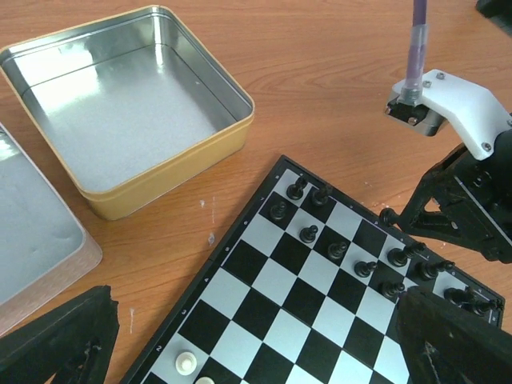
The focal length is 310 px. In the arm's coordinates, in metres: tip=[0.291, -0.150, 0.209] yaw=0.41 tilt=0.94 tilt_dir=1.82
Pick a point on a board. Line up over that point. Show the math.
Board: at (274, 311)
Where the gripper would land: (208, 338)
Gap right in the image ≈ 0.055 m
Gap up in the image ≈ 0.022 m
Image right, in the arm's axes = (cos(yaw), sin(yaw)) = (cos(0.41), sin(0.41)) = (0.917, 0.399)
Image up, in the arm's axes = (-sin(yaw), cos(yaw)) = (-0.399, 0.917)
Move = gap right * image right + gap up * image up = 0.055 * (0.917, 0.399) + 0.022 * (-0.399, 0.917) = (0.042, 0.042) m
Target = tip + move = (0.291, -0.150) + (0.042, 0.042) = (0.333, -0.108) m
Distance to move = sqrt(0.042^2 + 0.042^2) = 0.059 m
Lined up before the move (within 0.02 m)? 0.059 >= 0.02, so no
